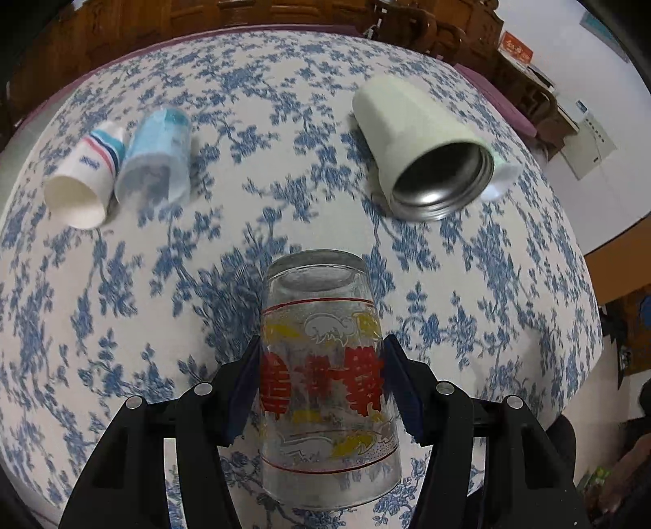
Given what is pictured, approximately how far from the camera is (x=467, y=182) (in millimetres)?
179

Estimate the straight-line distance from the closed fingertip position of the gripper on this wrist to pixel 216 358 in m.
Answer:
0.069

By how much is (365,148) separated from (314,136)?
0.051 m

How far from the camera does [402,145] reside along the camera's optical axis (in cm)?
14.0

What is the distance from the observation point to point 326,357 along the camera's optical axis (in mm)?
84

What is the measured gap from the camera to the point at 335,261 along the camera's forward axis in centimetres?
10.2

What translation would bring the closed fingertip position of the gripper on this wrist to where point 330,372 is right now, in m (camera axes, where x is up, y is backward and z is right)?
(0.002, 0.049, 0.002)

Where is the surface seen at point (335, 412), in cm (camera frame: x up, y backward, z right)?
(-4.6, -7.6, 0.4)

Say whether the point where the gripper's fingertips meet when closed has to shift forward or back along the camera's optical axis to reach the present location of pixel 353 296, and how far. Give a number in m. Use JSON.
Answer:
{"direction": "back", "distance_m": 0.034}

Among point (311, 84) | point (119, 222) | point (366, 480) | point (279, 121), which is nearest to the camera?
point (366, 480)

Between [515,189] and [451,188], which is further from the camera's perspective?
[515,189]

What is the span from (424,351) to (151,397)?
19.0 centimetres

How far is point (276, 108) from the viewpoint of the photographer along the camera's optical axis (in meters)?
0.224

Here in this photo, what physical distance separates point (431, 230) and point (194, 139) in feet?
0.785

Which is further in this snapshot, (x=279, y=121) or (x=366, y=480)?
(x=279, y=121)

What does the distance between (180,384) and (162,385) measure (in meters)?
0.014

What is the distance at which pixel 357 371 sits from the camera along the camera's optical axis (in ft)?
0.272

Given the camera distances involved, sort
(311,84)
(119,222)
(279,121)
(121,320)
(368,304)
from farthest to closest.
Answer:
(311,84), (279,121), (119,222), (121,320), (368,304)

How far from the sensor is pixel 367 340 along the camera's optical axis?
9.0cm

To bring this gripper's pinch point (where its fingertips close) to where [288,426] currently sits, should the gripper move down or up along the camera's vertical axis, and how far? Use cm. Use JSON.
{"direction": "down", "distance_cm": 1.8}

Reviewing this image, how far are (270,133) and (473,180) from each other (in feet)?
0.621

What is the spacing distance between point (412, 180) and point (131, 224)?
9.22 inches

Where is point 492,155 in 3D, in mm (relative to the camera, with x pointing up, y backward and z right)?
(82, -128, 114)

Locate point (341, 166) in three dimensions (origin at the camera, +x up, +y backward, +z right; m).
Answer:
(0.098, -0.206, 0.014)

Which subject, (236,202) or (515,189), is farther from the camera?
(515,189)

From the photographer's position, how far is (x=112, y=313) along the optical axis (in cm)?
13.0

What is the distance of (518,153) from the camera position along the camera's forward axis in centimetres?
32.3
